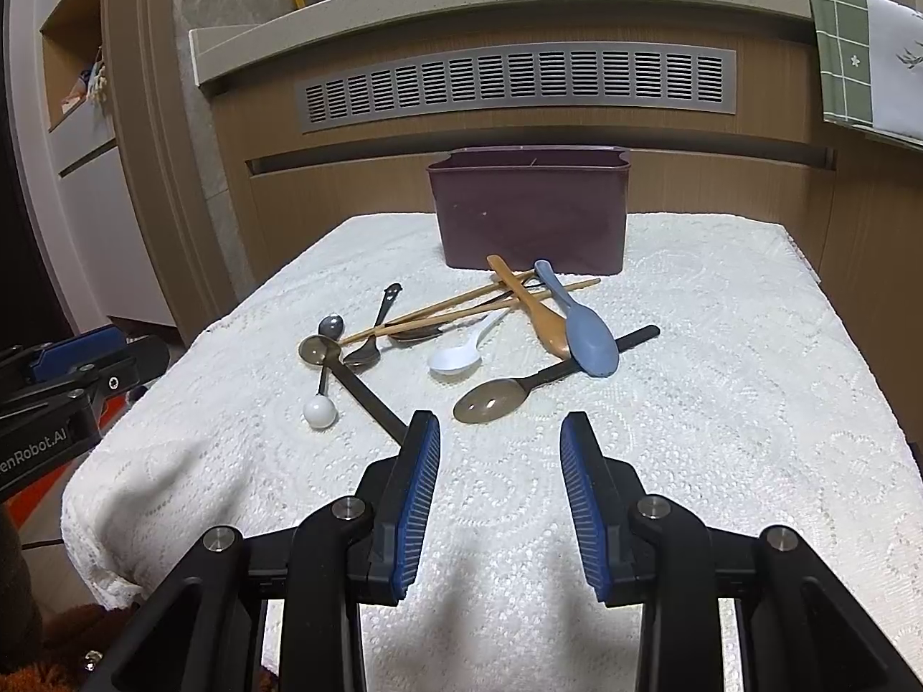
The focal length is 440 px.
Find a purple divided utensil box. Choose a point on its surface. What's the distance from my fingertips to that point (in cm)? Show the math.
Where the fingertips would meet: at (502, 432), depth ≈ 12.9 cm
Purple divided utensil box: at (519, 204), depth ≈ 39.0 cm
Forward = object depth - fingertip depth = 39.0 - 12.9 = 26.1 cm
Right of the fingertips ≈ 1.8 cm
Down from the fingertips ≈ -13.2 cm
Straight-line distance = sqrt(forward^2 + right^2 + down^2) = sqrt(26.1^2 + 1.8^2 + (-13.2)^2) = 29.3 cm
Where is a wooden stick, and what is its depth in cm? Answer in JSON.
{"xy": [503, 304], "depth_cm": 36.6}
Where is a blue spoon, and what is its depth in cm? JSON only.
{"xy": [591, 339], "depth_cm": 30.1}
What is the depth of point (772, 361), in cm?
27.8
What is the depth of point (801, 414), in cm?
23.0
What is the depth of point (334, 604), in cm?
5.3
